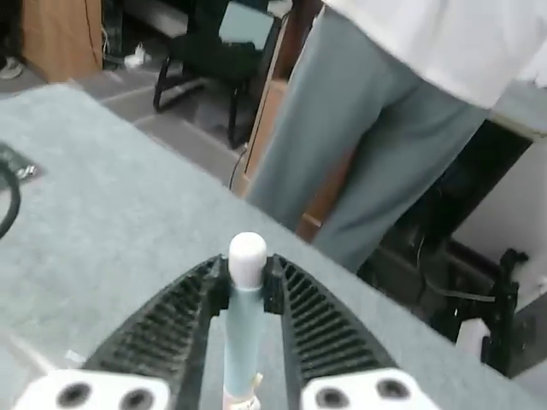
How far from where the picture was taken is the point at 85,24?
6.135ft

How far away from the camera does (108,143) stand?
2.000ft

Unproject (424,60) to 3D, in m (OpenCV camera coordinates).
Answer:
(0.232, -0.208, 0.577)

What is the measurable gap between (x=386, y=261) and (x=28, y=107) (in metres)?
1.280

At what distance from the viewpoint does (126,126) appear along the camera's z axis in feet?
2.129

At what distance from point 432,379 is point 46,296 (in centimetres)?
44.9

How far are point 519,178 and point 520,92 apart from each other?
12.35 inches

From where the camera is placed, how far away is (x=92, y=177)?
552 millimetres

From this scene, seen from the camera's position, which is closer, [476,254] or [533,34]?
[533,34]

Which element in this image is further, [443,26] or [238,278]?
[443,26]

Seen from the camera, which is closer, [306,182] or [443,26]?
[443,26]

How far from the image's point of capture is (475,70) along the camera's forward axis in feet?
1.922

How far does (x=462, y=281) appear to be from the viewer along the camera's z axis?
1541mm

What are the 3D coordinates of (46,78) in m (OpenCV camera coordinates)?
(-1.079, -0.598, 1.904)

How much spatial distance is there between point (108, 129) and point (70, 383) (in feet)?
2.038

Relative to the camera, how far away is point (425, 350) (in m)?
0.491

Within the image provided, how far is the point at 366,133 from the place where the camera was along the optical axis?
2.594ft

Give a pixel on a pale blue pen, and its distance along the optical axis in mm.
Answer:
(244,300), 133 mm
